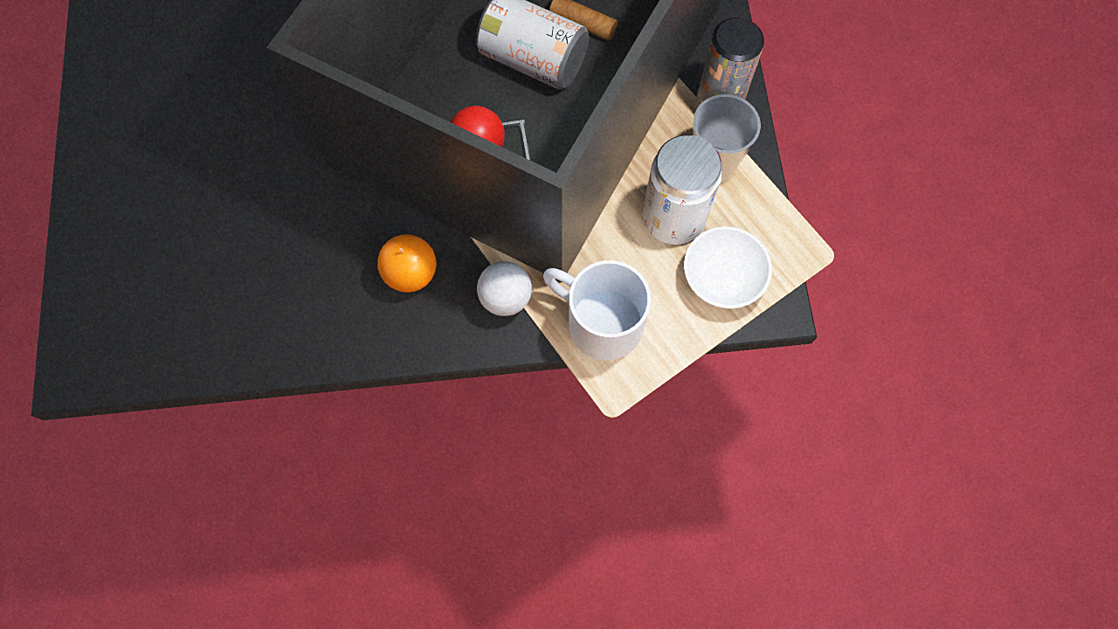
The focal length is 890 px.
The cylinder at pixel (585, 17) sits 104 cm from the camera.
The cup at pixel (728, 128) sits 98 cm from the camera.
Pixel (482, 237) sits 96 cm from the camera.
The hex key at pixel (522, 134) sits 101 cm from the camera.
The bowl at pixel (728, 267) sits 96 cm from the camera.
